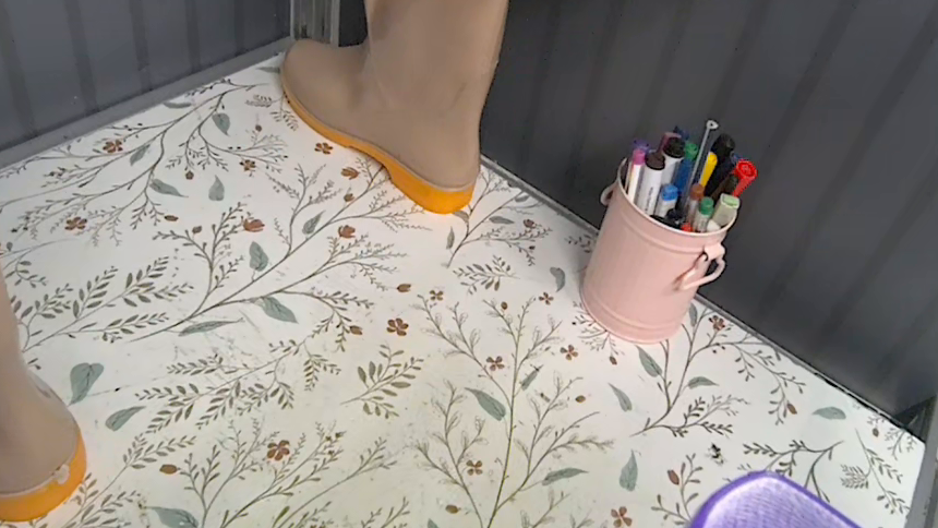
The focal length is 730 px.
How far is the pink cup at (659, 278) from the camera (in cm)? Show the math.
Real size: about 8.6 cm
Edges: (594, 247), (695, 296)
Apparent size = sqrt((695 - 594)^2 + (296 - 247)^2) = 112 px
Distance from the camera = focal length * real size / apparent size = 730 * 8.6 / 112 = 56.1 cm
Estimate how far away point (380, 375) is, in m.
0.526
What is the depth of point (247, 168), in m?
0.643
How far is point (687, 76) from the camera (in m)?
0.627
